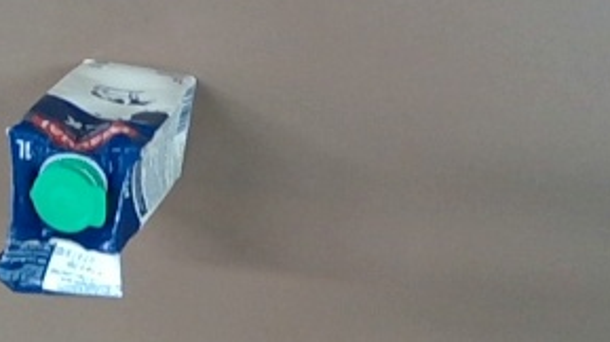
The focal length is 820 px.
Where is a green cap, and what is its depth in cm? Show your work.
Location: (70, 182)
Edge pixels: (68, 155), (68, 233)
Size in the image = 233 - 155 = 78 px
Real size ≈ 3.4 cm
Depth = focal length · real size / size in the image = 820 · 3.4 / 78 = 35.7 cm
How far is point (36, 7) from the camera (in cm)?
53.2
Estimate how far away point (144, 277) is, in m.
0.58
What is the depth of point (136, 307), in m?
0.58
